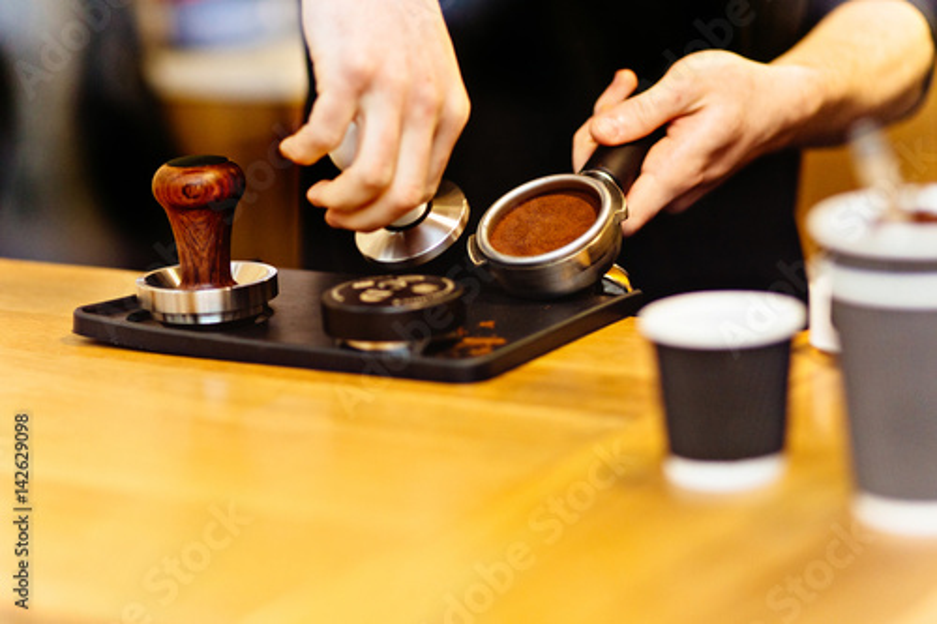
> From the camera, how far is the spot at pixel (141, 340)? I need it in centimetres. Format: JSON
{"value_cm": 74.1}
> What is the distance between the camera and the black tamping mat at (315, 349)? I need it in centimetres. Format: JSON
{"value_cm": 70.0}
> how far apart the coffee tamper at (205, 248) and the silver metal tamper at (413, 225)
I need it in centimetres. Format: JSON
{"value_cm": 10.4}
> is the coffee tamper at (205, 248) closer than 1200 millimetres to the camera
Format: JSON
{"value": true}
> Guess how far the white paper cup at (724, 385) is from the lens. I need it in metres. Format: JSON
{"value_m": 0.571}
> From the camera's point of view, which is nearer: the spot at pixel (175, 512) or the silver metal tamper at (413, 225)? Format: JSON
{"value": "spot at pixel (175, 512)"}
